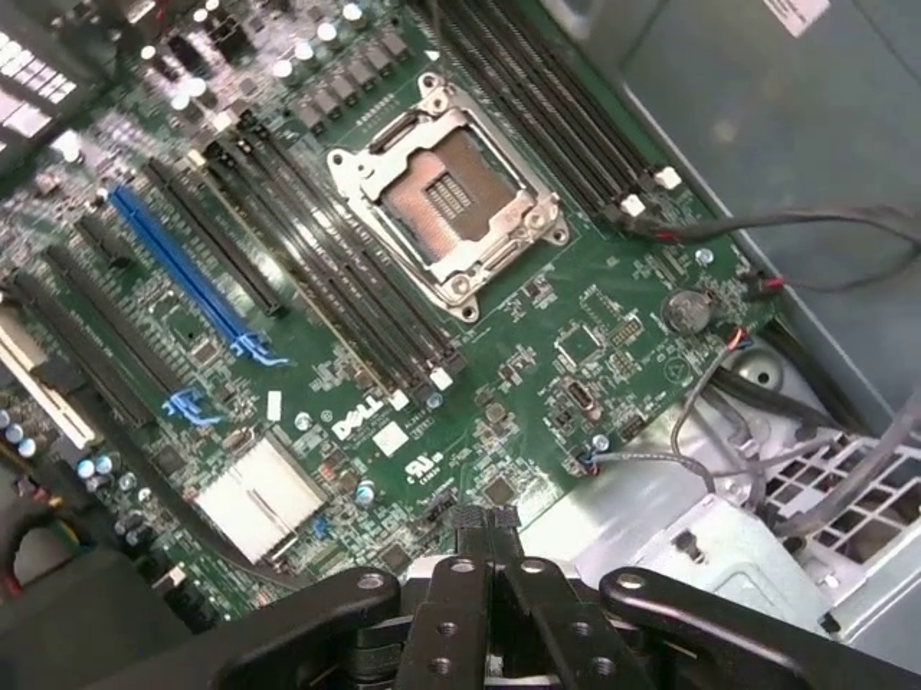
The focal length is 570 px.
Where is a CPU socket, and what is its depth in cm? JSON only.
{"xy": [439, 186], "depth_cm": 26.5}
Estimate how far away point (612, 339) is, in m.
0.27
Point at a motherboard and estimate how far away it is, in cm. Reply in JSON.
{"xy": [331, 266], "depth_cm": 26.5}
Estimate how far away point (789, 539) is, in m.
0.21
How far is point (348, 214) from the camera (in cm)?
26.5
